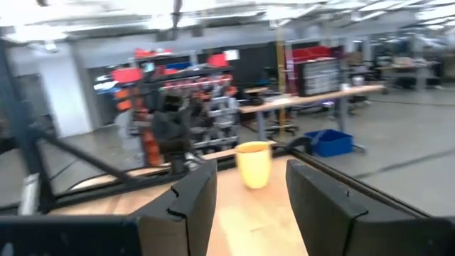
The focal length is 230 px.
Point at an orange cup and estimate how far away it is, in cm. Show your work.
Location: (254, 163)
Edges: (252, 141), (257, 188)
Span in the image = sqrt((257 - 252)^2 + (188 - 141)^2) = 47 px
Actual span: about 12.1 cm
Distance = focal length * actual span / span in the image = 230 * 12.1 / 47 = 59.2 cm
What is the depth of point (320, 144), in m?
2.636
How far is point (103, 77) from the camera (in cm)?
489.8
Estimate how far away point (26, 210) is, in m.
0.553
